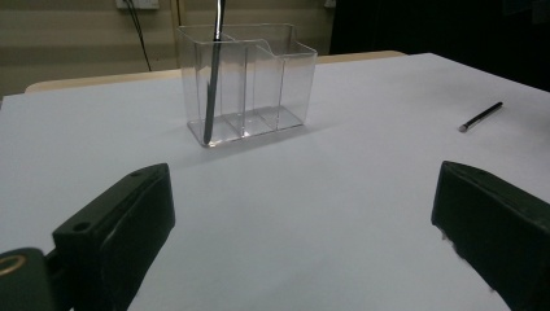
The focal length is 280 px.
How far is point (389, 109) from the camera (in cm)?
39.1
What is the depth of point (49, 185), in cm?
21.8
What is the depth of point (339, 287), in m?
0.172
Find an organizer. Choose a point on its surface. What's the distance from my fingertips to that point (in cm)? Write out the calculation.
Where the fingertips would meet: pixel (301, 171), depth ~ 11.2 cm
Organizer: pixel (266, 68), depth ~ 26.2 cm
Forward = object depth - fingertip depth = 26.2 - 11.2 = 15.0 cm
Right of the fingertips ~ -1.8 cm
Down from the fingertips ~ -8.8 cm
Distance = sqrt(forward**2 + right**2 + down**2) = sqrt(15.0**2 + (-1.8)**2 + (-8.8)**2) = 17.5 cm
